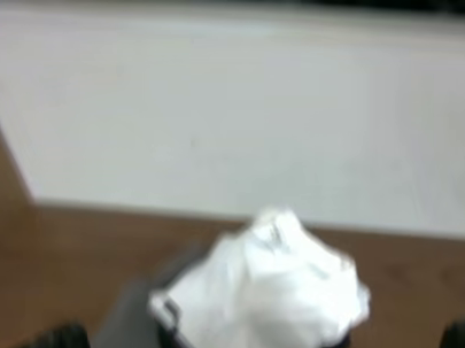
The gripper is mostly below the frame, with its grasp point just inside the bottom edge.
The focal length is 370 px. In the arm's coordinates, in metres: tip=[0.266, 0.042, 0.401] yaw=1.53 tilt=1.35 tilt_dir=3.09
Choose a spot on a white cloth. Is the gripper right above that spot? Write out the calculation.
White cloth: pixel (270, 302)
Where the gripper would land: below the picture
Offset right in the picture ≈ 0.017 m
Offset up in the picture ≈ 0.188 m
Picture right, in the arm's axes = (cos(yaw), sin(yaw)) = (cos(1.53), sin(1.53)) = (0.041, 0.999)
Picture up, in the arm's axes = (-sin(yaw), cos(yaw)) = (-0.999, 0.041)
Move = offset right × picture right + offset up × picture up = 0.017 × (0.041, 0.999) + 0.188 × (-0.999, 0.041) = (-0.187, 0.025) m
Target = tip + move = (0.266, 0.042) + (-0.187, 0.025) = (0.079, 0.067) m
Length of the move = √((-0.187)² + 0.025²) = 0.189 m
Lined up (within 0.02 m)? 0.189 ≥ 0.02, so no
